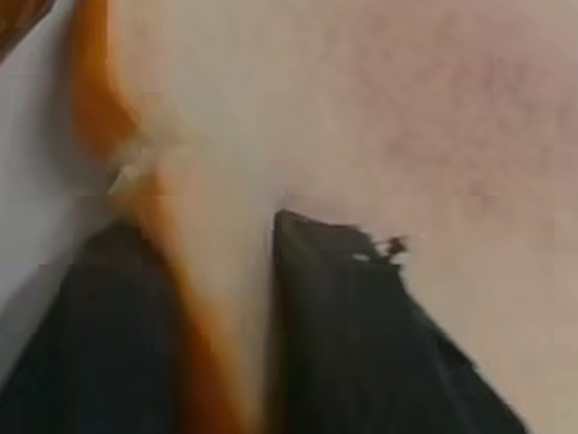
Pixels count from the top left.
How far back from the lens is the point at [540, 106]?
132 mm
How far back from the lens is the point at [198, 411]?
83 mm
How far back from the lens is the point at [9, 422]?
66 mm
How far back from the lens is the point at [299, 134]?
106 mm
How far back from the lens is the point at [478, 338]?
109 mm
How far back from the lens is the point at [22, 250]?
94 mm
